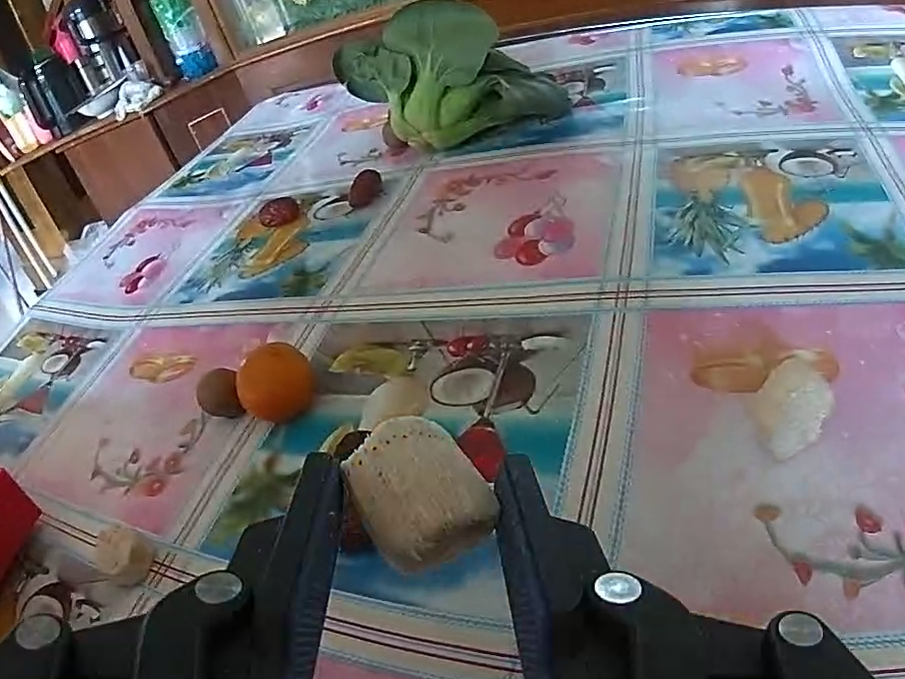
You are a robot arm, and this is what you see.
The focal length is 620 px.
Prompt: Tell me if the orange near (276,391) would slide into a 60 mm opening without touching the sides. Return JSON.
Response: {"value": true}

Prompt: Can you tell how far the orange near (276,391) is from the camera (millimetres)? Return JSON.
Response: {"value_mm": 233}

